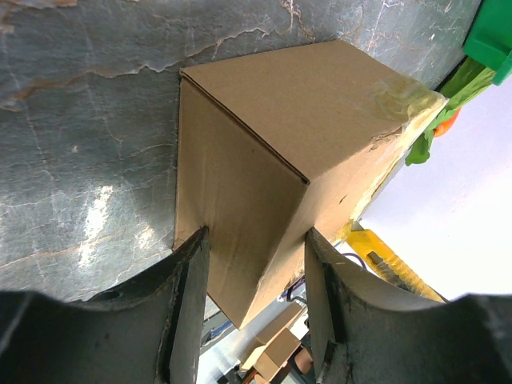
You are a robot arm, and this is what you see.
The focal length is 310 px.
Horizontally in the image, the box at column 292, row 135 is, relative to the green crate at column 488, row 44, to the left.
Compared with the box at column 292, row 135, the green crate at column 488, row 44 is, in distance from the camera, farther.
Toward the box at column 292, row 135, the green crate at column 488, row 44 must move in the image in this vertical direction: down.
